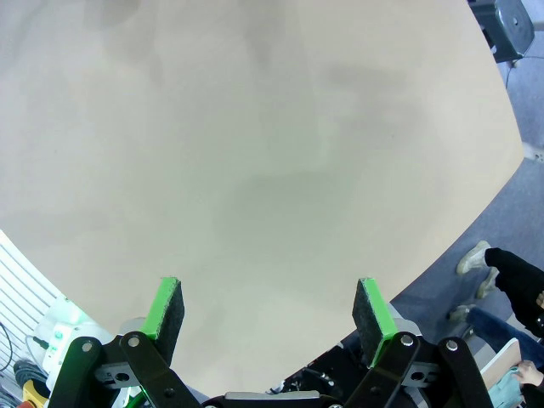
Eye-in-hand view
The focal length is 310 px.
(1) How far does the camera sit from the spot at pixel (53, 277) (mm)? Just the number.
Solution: 271
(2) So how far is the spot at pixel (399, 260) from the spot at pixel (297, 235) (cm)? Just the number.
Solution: 13.9
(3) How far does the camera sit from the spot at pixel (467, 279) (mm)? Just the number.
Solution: 1604
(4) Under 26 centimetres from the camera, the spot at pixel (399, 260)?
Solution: No
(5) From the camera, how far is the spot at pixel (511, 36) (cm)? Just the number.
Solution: 74.0
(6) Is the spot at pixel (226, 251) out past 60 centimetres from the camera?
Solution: No
